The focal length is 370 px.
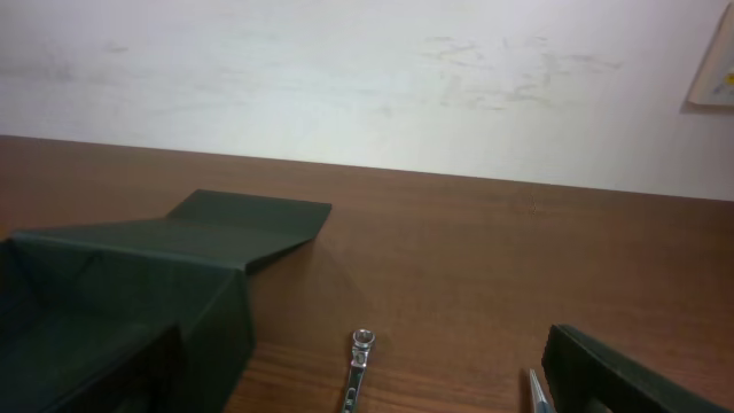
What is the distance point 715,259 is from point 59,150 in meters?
1.01

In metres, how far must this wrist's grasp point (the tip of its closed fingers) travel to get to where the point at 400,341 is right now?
0.24

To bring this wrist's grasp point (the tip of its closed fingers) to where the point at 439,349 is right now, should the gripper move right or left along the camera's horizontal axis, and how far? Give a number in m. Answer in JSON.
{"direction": "right", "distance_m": 0.064}

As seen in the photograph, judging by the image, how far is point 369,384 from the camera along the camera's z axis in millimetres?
280

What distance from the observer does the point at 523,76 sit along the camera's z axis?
54.9cm

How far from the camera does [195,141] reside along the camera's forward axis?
68.0 centimetres

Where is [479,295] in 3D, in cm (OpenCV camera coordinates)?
(11.6, 9.0, 37.1)

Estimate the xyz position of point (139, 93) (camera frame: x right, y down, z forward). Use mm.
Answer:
(-396, -197, 652)

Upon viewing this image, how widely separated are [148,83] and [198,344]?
58.0cm

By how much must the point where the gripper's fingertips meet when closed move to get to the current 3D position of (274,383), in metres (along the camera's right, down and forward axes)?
(-0.067, 0.100, 0.184)

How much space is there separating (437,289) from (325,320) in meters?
0.12

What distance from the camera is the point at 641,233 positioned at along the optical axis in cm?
48.1

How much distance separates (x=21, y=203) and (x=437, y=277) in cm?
55.9

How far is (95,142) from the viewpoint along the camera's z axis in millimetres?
710

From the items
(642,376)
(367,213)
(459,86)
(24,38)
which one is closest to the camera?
(642,376)

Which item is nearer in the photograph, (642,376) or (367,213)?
(642,376)

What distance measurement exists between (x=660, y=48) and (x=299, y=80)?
20.44 inches

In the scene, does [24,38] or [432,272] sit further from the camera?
[24,38]

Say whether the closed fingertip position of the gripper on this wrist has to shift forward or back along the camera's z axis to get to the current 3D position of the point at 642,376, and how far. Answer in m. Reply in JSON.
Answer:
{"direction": "back", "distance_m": 0.029}

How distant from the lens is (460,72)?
1.841 feet

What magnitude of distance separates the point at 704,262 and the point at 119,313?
617mm

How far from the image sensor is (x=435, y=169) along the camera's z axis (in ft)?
2.11

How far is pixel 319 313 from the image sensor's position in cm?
34.2

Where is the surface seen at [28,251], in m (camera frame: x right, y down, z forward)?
(-0.270, 0.038, 0.297)

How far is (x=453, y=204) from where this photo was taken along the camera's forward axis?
0.54 m

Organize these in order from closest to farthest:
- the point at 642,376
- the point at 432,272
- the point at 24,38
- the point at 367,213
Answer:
the point at 642,376, the point at 432,272, the point at 367,213, the point at 24,38
